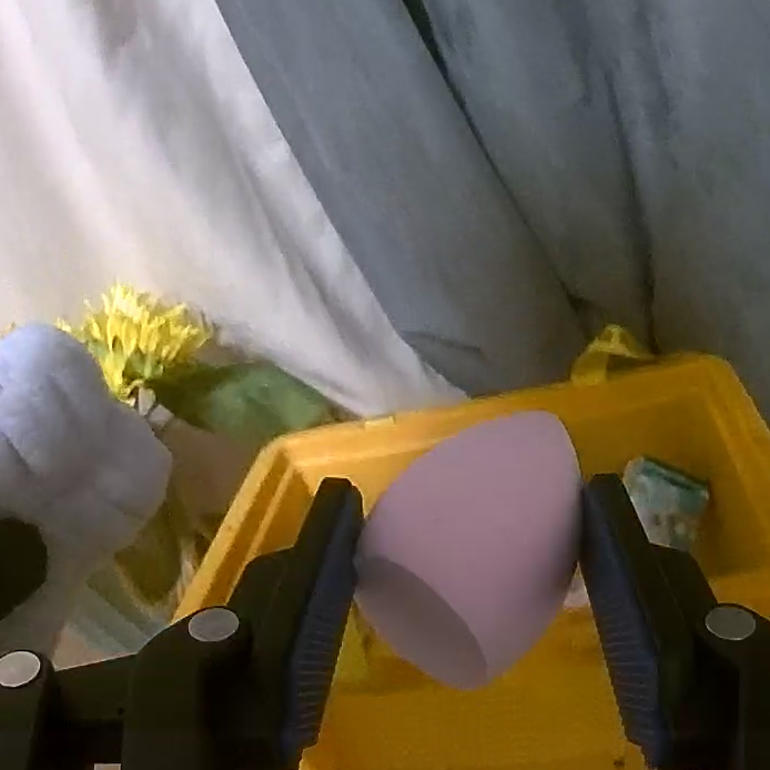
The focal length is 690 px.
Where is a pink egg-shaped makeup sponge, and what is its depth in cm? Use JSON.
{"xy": [473, 549], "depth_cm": 9.6}
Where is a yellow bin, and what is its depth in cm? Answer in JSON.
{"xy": [737, 438], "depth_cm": 32.3}
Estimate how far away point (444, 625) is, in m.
0.094
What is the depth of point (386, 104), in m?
0.371
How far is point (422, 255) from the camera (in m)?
0.438
